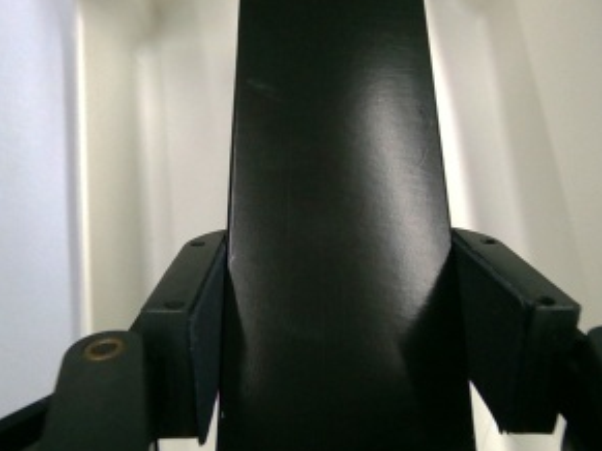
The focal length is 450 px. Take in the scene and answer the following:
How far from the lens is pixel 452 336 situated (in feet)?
0.281

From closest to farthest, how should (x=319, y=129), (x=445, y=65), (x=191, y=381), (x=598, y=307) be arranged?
(x=191, y=381) → (x=319, y=129) → (x=598, y=307) → (x=445, y=65)

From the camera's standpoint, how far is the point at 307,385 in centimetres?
8.1

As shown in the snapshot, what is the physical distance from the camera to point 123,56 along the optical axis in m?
0.201

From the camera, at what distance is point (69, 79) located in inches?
8.06

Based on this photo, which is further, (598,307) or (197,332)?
(598,307)

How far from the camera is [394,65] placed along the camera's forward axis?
10.4 cm

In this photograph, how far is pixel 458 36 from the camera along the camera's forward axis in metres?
0.239

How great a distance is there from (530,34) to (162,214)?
190 mm

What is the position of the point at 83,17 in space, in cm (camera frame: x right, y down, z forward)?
(-8.7, -8.4, 18.0)

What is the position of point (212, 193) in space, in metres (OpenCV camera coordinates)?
(-0.040, -0.015, 0.204)

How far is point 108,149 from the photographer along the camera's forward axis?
187mm

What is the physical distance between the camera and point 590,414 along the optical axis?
6.1cm

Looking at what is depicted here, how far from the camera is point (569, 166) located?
7.61 inches

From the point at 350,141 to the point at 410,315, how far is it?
0.038 meters

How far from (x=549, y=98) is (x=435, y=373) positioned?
170mm

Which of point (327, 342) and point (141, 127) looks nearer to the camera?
point (327, 342)

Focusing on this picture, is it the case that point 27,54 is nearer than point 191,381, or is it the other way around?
point 191,381

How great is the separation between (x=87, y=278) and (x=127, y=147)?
6.3cm

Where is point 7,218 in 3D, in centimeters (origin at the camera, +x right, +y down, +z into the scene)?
(-12.5, -0.3, 19.0)

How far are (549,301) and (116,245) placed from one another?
161 mm

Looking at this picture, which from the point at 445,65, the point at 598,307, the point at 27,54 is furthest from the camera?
the point at 445,65
